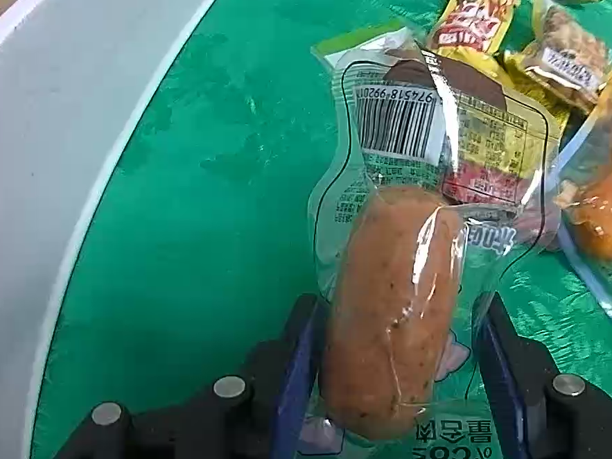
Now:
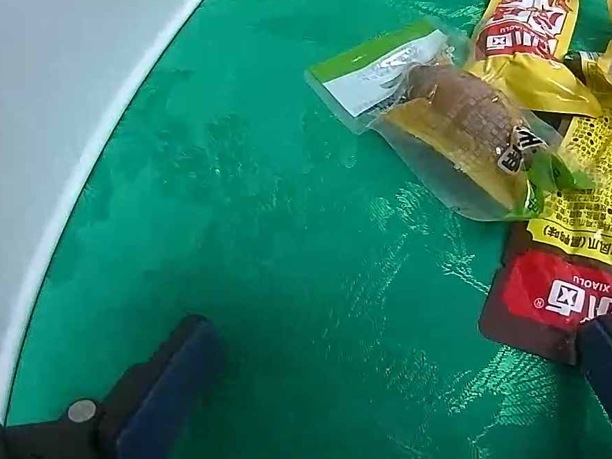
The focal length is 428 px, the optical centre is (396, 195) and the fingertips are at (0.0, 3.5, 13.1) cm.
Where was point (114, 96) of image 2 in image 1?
[168, 47]
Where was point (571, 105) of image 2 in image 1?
[491, 83]
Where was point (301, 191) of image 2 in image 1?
[313, 119]
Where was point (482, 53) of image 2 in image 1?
[435, 44]
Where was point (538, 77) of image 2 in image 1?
[472, 63]
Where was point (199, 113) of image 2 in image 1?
[236, 66]
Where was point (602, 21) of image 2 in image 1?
[527, 30]
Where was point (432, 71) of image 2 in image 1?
[401, 53]
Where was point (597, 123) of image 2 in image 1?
[508, 96]
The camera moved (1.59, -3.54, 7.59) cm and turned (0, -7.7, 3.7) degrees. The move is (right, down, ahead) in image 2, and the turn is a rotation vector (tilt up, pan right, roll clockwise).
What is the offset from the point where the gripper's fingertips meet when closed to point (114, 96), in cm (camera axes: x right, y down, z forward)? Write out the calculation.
In image 1: (168, 47)
Lens distortion: too large to triangulate
Depth by eye ≈ 15.6 cm
Right of the camera ≈ -12.5 cm
Down from the camera ≈ -4.4 cm
Offset = (right, down, depth) − fingertips = (-12.5, -4.4, 15.6) − (0.0, 3.5, 13.1) = (-12.5, -7.9, 2.5) cm
Would closing now pinch that exact spot? no
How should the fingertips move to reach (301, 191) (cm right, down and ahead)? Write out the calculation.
In image 1: (313, 119)
Lens distortion: small
Without the rotation = (313, 119) rotated by (0, 7.7, -3.7) degrees = (367, 124)
Disparity in y = 124 − 191 = -67 px
Pixels from centre = 124 − 195 = -71 px
Depth = (focal length × move down − pixels from centre × move ahead) ÷ disparity = (428 × (-3.54) − (-71) × 7.59) ÷ (-67) = (-1515.12 − (-538.89)) ÷ (-67) = -976.23 ÷ (-67) = 14.6 cm
Right of the camera = (x − centre x) × depth ÷ focal length = (301 − 396) × 14.6 ÷ 428 = -3.2 cm
Down from the camera = (y − centre y) × depth ÷ focal length = (191 − 195) × 14.6 ÷ 428 = -0.1 cm
Offset = (right, down, depth) − fingertips = (-3.2, -0.1, 14.6) − (0.0, 3.5, 13.1) = (-3.2, -3.6, 1.5) cm
Would closing now pinch that exact spot? no
